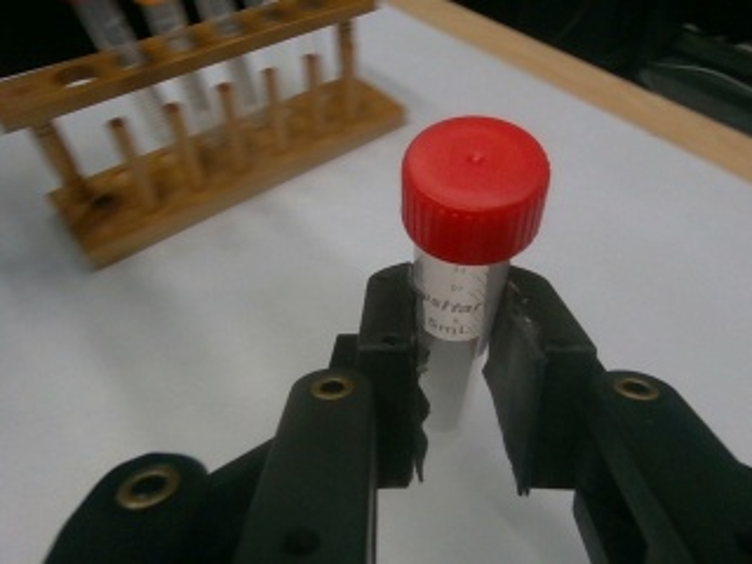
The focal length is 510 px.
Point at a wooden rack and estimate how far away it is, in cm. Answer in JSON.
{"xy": [132, 205], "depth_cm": 30.7}
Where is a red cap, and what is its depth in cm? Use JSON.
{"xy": [475, 170], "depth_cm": 6.3}
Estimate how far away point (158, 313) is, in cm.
27.3
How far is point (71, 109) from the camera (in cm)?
26.0
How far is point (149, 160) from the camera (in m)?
0.33
